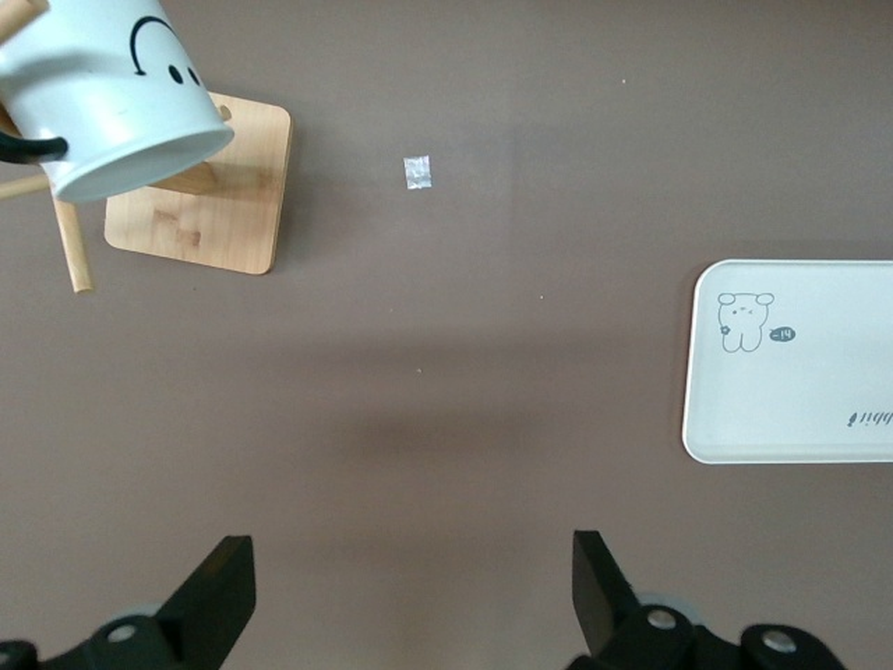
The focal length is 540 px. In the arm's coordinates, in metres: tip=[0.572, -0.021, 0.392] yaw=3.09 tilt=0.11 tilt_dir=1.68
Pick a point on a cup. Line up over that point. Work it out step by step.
Cup: at (103, 94)
Spot straight below the gripper: (433, 326)
Offset right in the image: about -0.136 m
Offset up in the image: about 0.155 m
Image right, in the arm's axes = (cos(yaw), sin(yaw)) = (cos(3.09), sin(3.09)) = (-0.999, 0.052)
Image up, in the arm's axes = (-sin(yaw), cos(yaw)) = (-0.052, -0.999)
Move = offset right * image right + offset up * image up = -0.136 * (-0.999, 0.052) + 0.155 * (-0.052, -0.999) = (0.128, -0.162) m
New position = tip + move = (0.572, -0.021) + (0.128, -0.162) = (0.700, -0.183) m
Distance to move = sqrt(0.128^2 + (-0.162)^2) = 0.206 m
Lined up before moving (within 0.02 m)? 0.206 >= 0.02, so no
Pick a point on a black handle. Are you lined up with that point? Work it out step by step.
Black handle: at (48, 152)
Spot straight below the gripper: (433, 326)
Offset right in the image: about -0.156 m
Offset up in the image: about 0.129 m
Image right, in the arm's axes = (cos(yaw), sin(yaw)) = (cos(3.09), sin(3.09)) = (-0.999, 0.052)
Image up, in the arm's axes = (-sin(yaw), cos(yaw)) = (-0.052, -0.999)
Move = offset right * image right + offset up * image up = -0.156 * (-0.999, 0.052) + 0.129 * (-0.052, -0.999) = (0.149, -0.137) m
New position = tip + move = (0.572, -0.021) + (0.149, -0.137) = (0.721, -0.158) m
Distance to move = sqrt(0.149^2 + (-0.137)^2) = 0.202 m
Lined up (within 0.02 m)? 0.202 >= 0.02, so no
